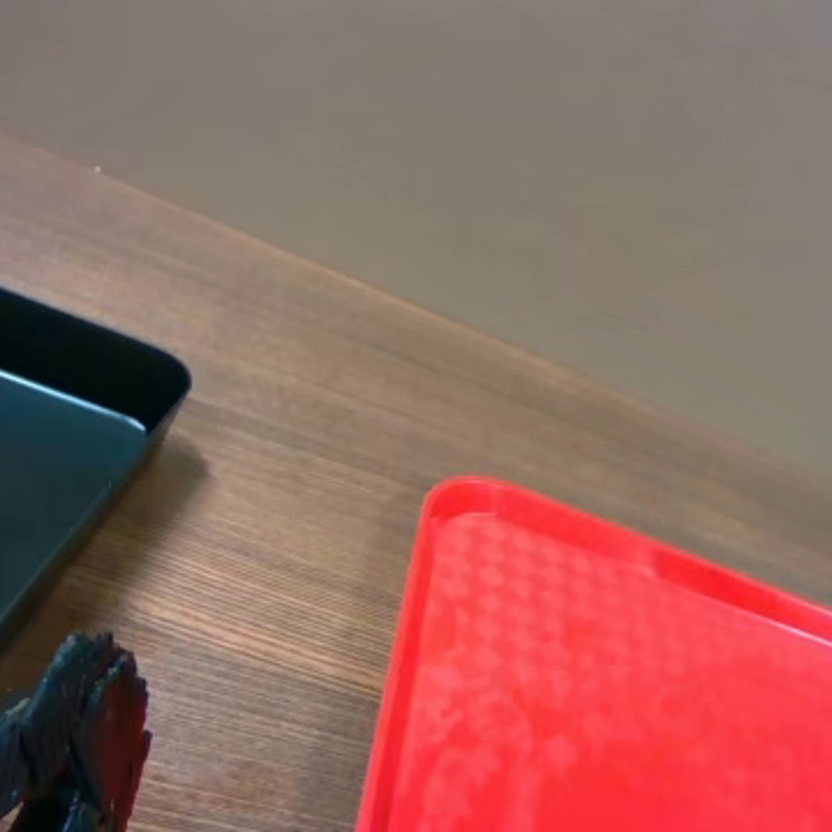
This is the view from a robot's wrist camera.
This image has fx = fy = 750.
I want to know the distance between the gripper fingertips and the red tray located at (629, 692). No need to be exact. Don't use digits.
twenty-eight centimetres
